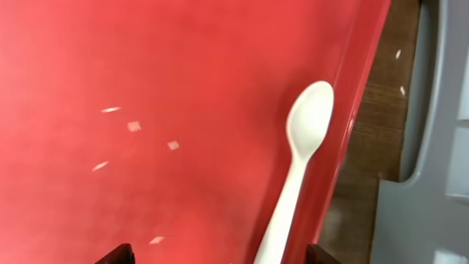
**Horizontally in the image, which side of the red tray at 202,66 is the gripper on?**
Right

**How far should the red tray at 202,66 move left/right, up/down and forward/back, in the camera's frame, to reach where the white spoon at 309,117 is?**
76 millimetres to the right, then 32 millimetres down, then 15 millimetres forward

